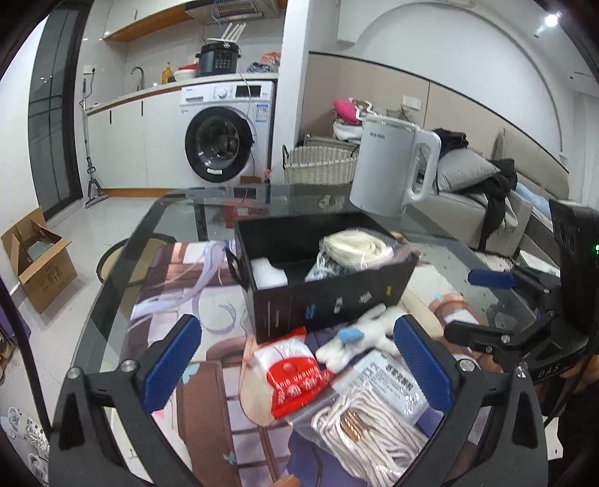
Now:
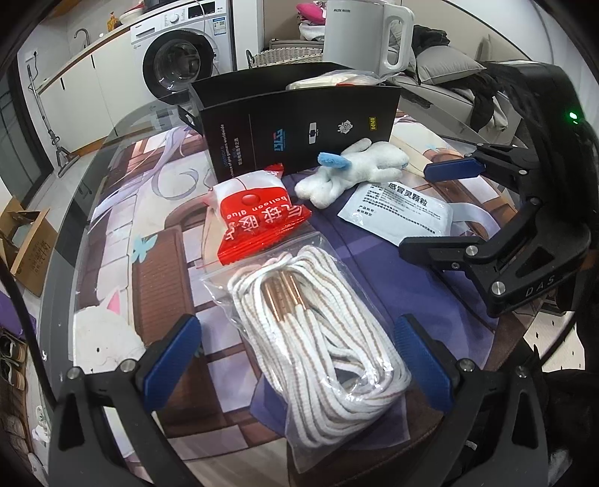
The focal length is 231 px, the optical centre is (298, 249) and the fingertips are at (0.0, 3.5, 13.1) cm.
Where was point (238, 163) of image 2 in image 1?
[275, 326]
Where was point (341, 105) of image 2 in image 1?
[364, 282]
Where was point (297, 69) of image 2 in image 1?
[330, 219]
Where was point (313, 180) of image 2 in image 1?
[331, 347]
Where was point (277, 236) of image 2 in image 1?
[312, 397]
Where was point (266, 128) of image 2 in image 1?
[303, 304]
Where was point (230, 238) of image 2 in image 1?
[281, 403]
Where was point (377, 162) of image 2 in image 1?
[385, 332]
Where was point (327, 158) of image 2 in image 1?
[344, 336]
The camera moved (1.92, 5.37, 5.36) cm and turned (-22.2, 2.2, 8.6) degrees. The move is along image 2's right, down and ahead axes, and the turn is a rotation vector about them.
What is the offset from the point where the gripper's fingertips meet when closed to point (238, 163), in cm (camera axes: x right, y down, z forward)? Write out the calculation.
Match in image 1: (275, 326)
Lens distortion: too large to triangulate
Depth ≈ 15.2 cm
Right of the camera ≈ -4.3 cm
Down from the camera ≈ -6.1 cm
Offset = (right, down, depth) − fingertips = (-4.3, -6.1, 15.2) − (0.0, 3.5, 13.1) = (-4.3, -9.6, 2.1) cm
Would closing now pinch that exact spot? no
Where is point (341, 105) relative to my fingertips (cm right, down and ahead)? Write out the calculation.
Match in image 1: (364, 282)
Lens distortion: too large to triangulate
Depth ≈ 15.2 cm
Right of the camera ≈ 3.4 cm
Down from the camera ≈ -11.1 cm
Offset = (right, down, depth) − fingertips = (3.4, -11.1, 15.2) − (0.0, 3.5, 13.1) = (3.4, -14.6, 2.1) cm
Would closing now pinch that exact spot? no
